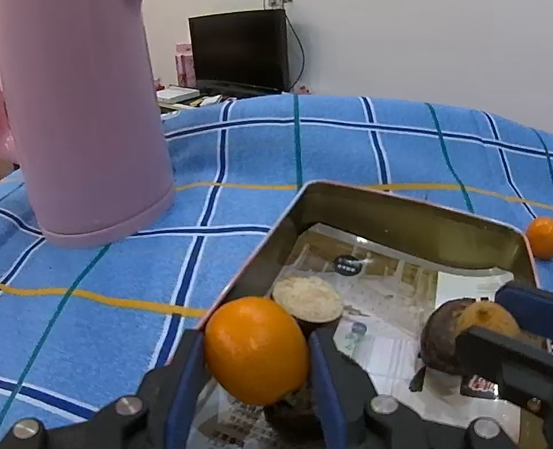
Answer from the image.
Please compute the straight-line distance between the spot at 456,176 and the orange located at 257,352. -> Approx. 29.2 centimetres
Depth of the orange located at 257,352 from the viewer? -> Approx. 10.6 centimetres
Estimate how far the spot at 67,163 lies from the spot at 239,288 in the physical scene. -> Approx. 17.0 centimetres
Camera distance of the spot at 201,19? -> Approx. 182.0 centimetres
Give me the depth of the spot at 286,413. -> Approx. 12.1 centimetres
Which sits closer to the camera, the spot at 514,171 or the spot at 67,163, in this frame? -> The spot at 67,163
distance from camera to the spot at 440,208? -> Approx. 20.3 centimetres
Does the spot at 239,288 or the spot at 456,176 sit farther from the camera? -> The spot at 456,176
